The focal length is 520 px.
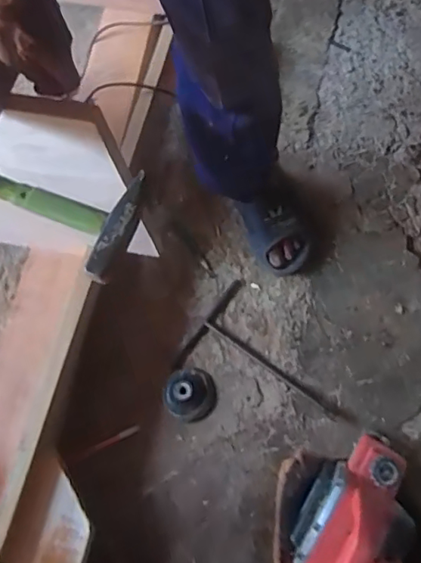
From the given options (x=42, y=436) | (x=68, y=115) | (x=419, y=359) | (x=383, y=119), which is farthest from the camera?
(x=383, y=119)

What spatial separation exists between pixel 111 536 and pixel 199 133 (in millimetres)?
648

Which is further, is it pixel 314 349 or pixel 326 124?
pixel 326 124

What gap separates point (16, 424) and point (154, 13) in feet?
2.907

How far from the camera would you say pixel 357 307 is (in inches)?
37.53

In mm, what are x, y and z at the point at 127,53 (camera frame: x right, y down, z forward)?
(-184, -505, 1133)

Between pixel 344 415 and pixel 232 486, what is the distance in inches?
8.41

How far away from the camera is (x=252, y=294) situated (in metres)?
0.982

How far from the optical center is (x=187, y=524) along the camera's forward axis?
34.45 inches

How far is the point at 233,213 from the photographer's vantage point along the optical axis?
1.043 metres

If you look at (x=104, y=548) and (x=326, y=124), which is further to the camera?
(x=326, y=124)

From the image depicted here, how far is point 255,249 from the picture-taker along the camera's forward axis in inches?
39.96

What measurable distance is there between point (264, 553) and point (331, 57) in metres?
0.987

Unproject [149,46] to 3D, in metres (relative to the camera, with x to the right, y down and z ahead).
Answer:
(-0.132, -0.503, 1.092)

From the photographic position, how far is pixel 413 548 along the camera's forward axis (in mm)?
791

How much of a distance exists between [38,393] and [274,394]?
0.378 metres

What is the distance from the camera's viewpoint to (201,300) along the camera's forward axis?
0.995 metres

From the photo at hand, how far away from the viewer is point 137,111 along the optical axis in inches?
39.60

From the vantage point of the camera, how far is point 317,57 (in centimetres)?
113.9

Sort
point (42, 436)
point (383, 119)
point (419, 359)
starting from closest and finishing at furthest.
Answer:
1. point (42, 436)
2. point (419, 359)
3. point (383, 119)

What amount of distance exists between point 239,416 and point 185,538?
7.61 inches

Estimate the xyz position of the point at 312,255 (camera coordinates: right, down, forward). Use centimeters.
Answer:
(19.5, -5.1, 98.8)

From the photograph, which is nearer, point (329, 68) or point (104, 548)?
point (104, 548)
